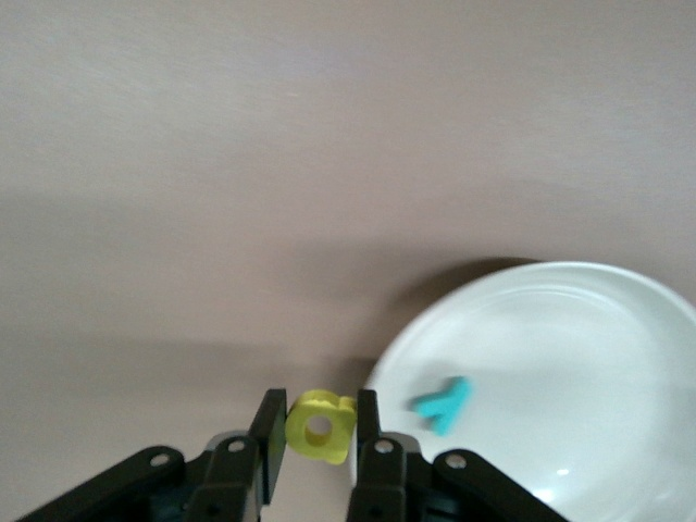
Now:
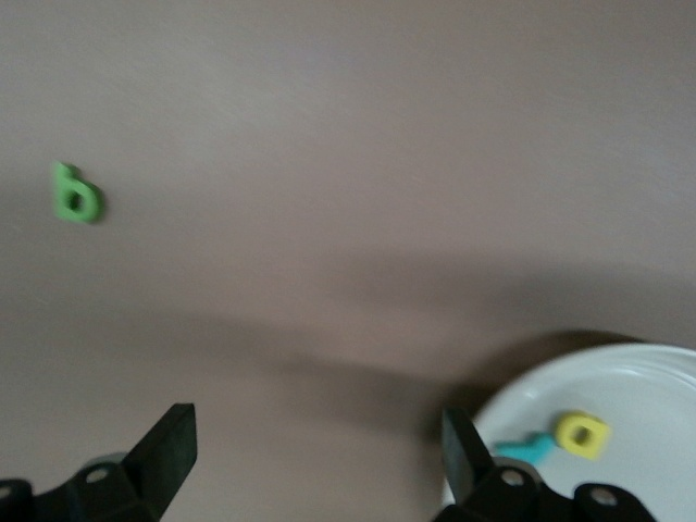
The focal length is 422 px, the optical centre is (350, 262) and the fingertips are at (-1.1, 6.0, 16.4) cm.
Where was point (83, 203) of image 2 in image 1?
out of view
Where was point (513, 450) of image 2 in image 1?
[431, 404]
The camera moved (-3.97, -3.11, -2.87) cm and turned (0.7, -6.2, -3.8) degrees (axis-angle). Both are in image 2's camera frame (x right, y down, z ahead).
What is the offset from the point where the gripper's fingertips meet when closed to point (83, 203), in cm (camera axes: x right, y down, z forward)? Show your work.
In image 1: out of view, so can't triangulate
Depth ~ 24.8 cm
Right of the camera ~ -15.9 cm
Down from the camera ~ -3.5 cm
Offset = (right, down, depth) - fingertips = (-15.9, -3.5, 24.8) - (-1.1, 6.0, 16.4) = (-14.8, -9.5, 8.4) cm
Between the fingers? no
